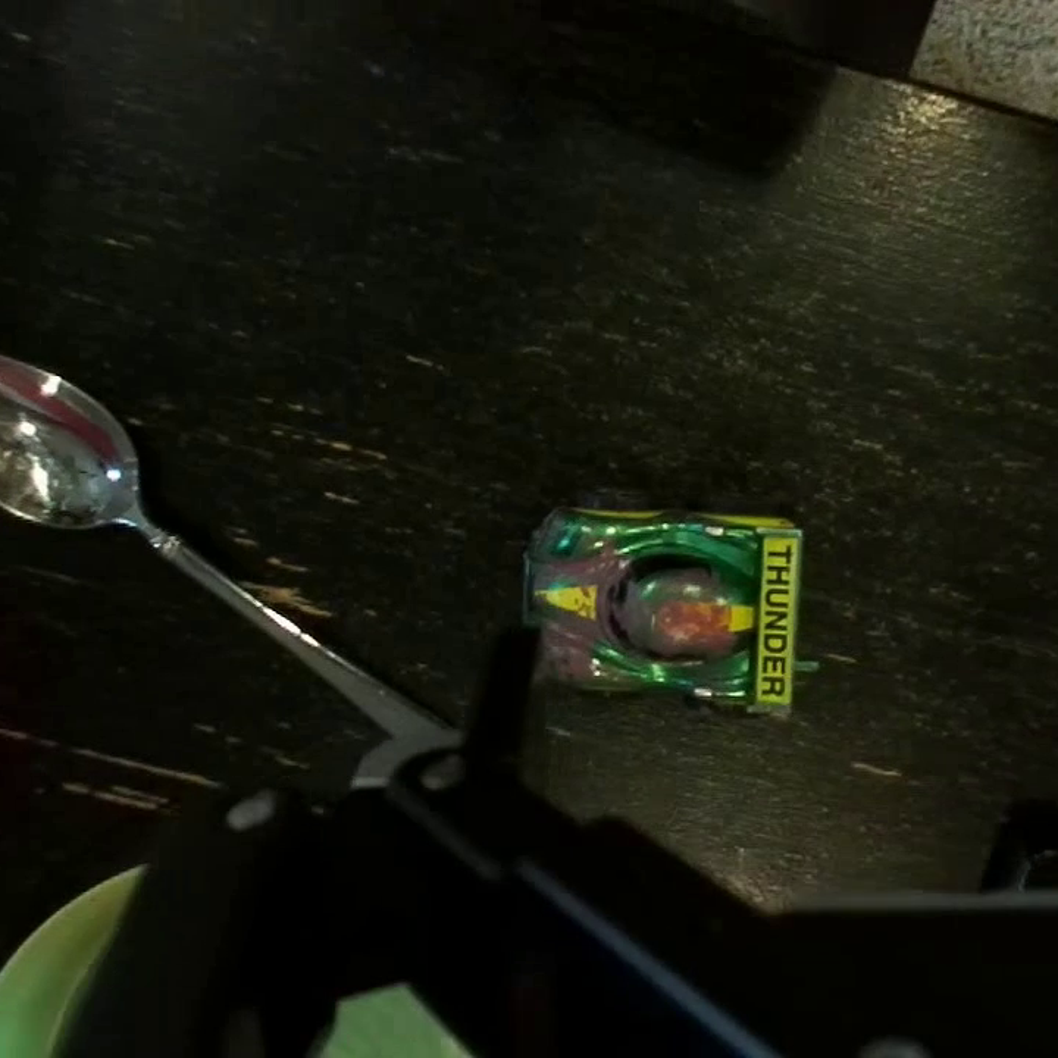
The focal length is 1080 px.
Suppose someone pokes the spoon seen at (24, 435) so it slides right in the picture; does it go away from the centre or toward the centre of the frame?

toward the centre

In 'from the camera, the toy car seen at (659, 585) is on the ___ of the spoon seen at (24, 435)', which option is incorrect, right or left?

left

